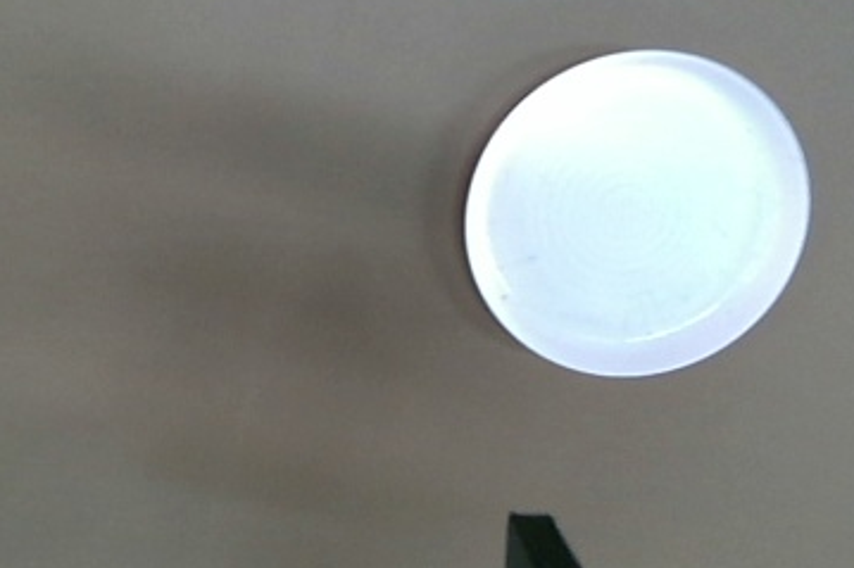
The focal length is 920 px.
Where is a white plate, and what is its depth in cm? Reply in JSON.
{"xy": [636, 219], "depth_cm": 52.0}
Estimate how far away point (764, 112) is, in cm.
49.0
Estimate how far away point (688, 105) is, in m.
0.499
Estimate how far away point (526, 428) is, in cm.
55.7
